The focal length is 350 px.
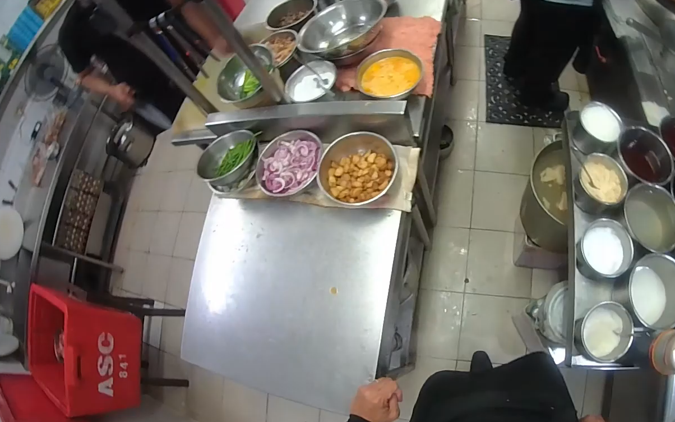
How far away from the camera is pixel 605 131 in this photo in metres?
0.594

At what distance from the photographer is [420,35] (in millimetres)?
935

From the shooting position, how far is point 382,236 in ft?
2.405

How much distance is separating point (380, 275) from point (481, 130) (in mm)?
1367

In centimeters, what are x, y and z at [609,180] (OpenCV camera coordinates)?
(58.8, -8.6, 58.6)

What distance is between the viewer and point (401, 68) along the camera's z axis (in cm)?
84.7

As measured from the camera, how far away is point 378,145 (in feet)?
2.610

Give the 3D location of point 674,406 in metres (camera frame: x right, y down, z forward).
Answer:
(0.733, 0.434, 0.391)

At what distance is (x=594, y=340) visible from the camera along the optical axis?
1.636 feet

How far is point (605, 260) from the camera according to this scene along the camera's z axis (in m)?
0.541

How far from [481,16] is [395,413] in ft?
8.480

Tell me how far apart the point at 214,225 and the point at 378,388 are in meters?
0.615

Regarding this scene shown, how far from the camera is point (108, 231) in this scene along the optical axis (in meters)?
2.550

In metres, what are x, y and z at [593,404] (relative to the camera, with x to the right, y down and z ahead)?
(1.069, 0.835, 1.003)

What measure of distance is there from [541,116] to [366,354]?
1.603m

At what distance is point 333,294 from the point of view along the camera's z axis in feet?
2.370
